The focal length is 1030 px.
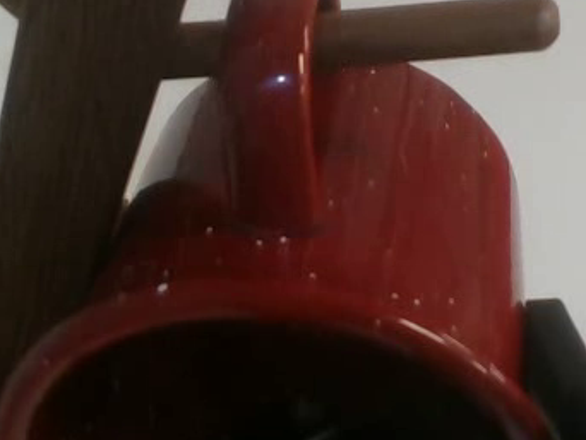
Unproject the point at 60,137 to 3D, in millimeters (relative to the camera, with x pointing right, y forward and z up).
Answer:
(-41, 185, 15)

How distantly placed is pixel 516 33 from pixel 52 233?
0.313ft

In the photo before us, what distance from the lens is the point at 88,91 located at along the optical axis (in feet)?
0.583

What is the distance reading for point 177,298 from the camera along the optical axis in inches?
5.50

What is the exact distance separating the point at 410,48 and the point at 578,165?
0.289 m

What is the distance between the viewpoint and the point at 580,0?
536 mm

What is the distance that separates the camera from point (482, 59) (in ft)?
1.545

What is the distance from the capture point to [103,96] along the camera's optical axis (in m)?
0.178

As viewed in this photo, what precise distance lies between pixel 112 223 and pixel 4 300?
3.4cm

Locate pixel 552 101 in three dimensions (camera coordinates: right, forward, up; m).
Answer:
(0.118, 0.467, 0.054)

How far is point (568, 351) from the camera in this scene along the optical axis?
15.3cm

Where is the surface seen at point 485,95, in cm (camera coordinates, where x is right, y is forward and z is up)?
(8.5, 45.2, 5.5)

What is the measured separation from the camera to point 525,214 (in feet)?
1.337

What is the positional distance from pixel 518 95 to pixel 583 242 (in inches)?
3.34

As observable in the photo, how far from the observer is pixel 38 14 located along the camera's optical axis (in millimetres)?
170

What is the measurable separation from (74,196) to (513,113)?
294 millimetres

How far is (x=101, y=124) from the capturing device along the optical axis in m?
0.182

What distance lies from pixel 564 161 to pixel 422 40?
28.6 centimetres
